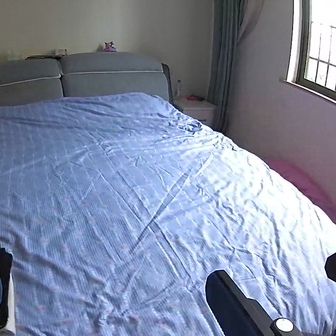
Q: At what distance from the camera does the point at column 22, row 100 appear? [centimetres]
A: 159.3 cm
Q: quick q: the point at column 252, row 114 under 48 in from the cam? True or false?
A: False
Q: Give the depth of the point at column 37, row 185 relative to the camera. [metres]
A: 0.840 m
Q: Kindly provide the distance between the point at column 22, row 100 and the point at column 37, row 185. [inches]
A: 43.5 in
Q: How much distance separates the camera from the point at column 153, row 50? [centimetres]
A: 232.6 cm
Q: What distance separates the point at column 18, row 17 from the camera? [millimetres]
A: 1580 mm
